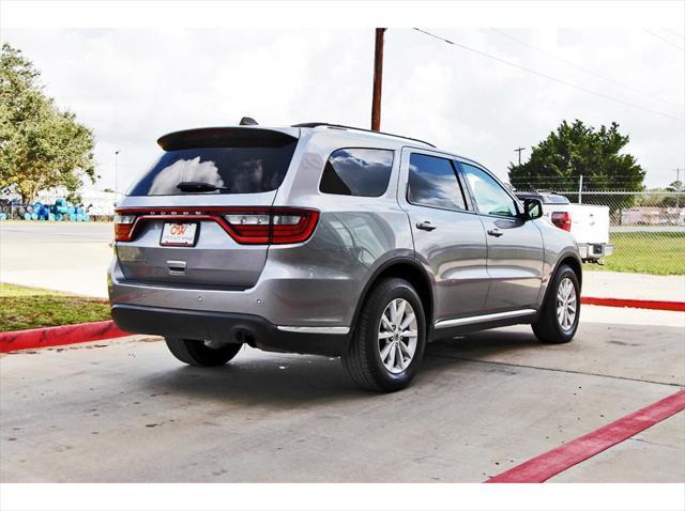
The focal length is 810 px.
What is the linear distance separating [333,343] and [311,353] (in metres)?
0.16

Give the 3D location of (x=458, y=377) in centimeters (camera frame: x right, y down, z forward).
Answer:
(95, 100, 666)

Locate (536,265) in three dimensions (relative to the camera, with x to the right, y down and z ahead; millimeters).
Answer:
(1869, 98, 7840)

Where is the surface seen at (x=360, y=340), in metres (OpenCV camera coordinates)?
(0.12, 0.59, 5.63)

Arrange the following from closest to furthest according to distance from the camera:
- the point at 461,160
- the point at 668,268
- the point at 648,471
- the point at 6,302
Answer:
the point at 648,471, the point at 461,160, the point at 6,302, the point at 668,268

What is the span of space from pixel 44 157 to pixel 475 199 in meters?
61.8

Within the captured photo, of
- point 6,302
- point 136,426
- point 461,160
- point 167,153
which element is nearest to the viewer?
point 136,426

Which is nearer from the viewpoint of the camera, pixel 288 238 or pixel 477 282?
pixel 288 238

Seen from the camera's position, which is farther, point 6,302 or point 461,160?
point 6,302

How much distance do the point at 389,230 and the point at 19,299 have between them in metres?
5.80

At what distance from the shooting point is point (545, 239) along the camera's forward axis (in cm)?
805

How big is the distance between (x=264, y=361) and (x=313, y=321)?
2016 millimetres

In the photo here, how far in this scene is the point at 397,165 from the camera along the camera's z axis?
622cm

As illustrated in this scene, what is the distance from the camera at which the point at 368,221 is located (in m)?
5.67

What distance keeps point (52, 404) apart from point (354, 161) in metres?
2.68

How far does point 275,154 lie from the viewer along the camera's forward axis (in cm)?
549

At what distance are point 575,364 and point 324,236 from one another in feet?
10.4

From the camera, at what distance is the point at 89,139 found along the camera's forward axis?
71500 millimetres

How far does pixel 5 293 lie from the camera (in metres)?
10.5

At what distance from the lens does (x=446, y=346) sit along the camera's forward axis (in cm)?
821

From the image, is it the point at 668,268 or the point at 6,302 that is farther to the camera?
the point at 668,268

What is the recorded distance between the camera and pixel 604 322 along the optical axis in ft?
34.1

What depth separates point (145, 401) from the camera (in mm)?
5684
